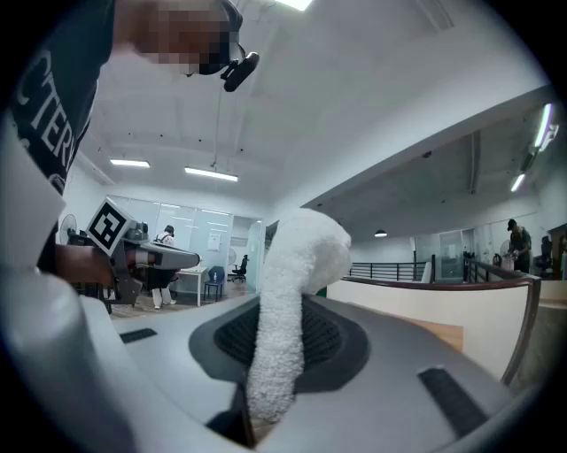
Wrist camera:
Compare the depth of the spot at (231,267) and the white cloth located at (283,301); which is closer to the camera?
Answer: The white cloth located at (283,301).
How far apart, point to point, are the white cloth located at (283,301) and the spot at (319,111) (centimeters)?
Answer: 307 cm.
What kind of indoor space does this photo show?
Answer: An office or workshop space
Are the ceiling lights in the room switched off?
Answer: No, the ceiling lights are on.
How far from the camera would you say the spot at (284,131) is (centimeters)?
Answer: 257 cm.
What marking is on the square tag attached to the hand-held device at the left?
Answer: A black-and-white fiducial marker pattern
Give the depth of the spot at (269,220) relative to the camera. I need it in centimeters.
Answer: 402 cm.
